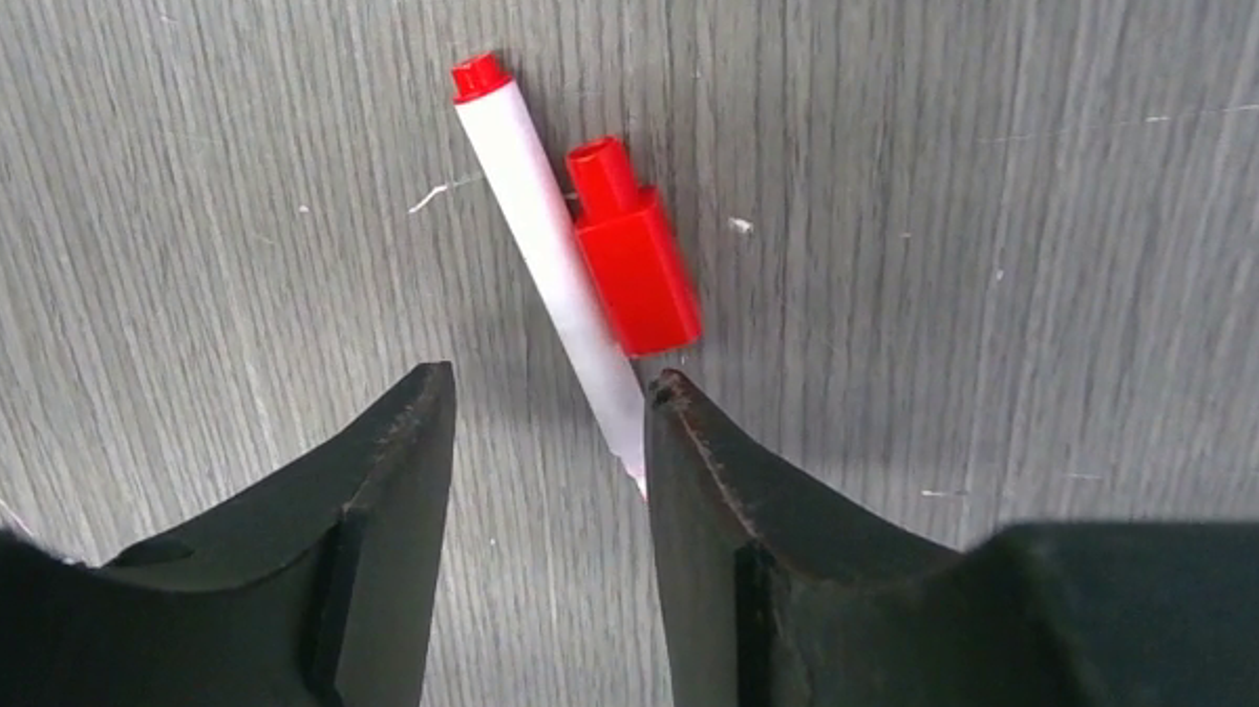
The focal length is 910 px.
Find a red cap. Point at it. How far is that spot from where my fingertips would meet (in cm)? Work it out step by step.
Where the fingertips would meet: pixel (541, 385), depth ~ 14.9 cm
Red cap: pixel (628, 254), depth ~ 13.8 cm
Forward = object depth - fingertip depth = 13.8 - 14.9 = -1.1 cm
Right of the fingertips ~ 1.3 cm
Down from the fingertips ~ -2.1 cm
Straight-line distance = sqrt(forward**2 + right**2 + down**2) = sqrt((-1.1)**2 + 1.3**2 + (-2.1)**2) = 2.7 cm
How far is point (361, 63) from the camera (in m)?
0.143
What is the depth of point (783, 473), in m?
0.097
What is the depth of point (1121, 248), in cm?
13.9
